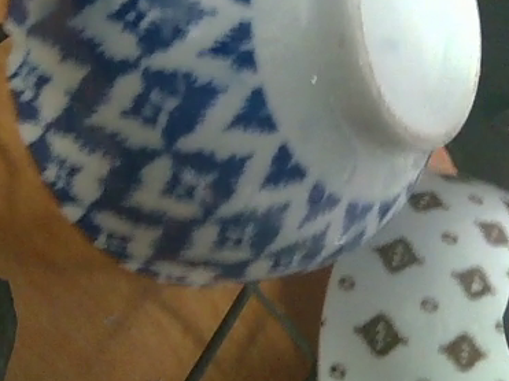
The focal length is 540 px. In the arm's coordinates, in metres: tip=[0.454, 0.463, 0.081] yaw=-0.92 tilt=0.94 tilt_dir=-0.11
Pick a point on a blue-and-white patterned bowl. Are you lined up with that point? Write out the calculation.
Blue-and-white patterned bowl: at (220, 51)
Spot straight below the gripper: (171, 289)
Offset right in the image ~ -0.015 m (as if seen from straight overhead; perspective puts the point's pixel right of the landing spot)
Offset up in the image ~ 0.043 m
Image right, in the arm's axes = (cos(yaw), sin(yaw)) = (cos(-0.92), sin(-0.92)) = (0.606, -0.796)
Image up, in the arm's axes = (-sin(yaw), cos(yaw)) = (0.796, 0.606)
Move = offset right * image right + offset up * image up = -0.015 * (0.606, -0.796) + 0.043 * (0.796, 0.606) = (0.025, 0.038) m
Goal = tip + move = (0.454, 0.463) + (0.025, 0.038) = (0.479, 0.501) m
Length of the move = sqrt(0.025**2 + 0.038**2) = 0.045 m
Lined up (within 0.02 m)? 0.045 >= 0.02, so no
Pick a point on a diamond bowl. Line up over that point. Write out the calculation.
Diamond bowl: at (441, 340)
Spot straight below the gripper: (171, 289)
Offset right in the image ~ 0.069 m
Offset up in the image ~ -0.017 m
Image right, in the arm's axes = (cos(yaw), sin(yaw)) = (cos(-0.92), sin(-0.92)) = (0.606, -0.796)
Image up, in the arm's axes = (-sin(yaw), cos(yaw)) = (0.796, 0.606)
Move = offset right * image right + offset up * image up = 0.069 * (0.606, -0.796) + (-0.017) * (0.796, 0.606) = (0.028, -0.065) m
Goal = tip + move = (0.454, 0.463) + (0.028, -0.065) = (0.482, 0.398) m
Length of the move = sqrt(0.028**2 + (-0.065)**2) = 0.071 m
Already lined up (within 0.02 m)? 0.071 >= 0.02, so no
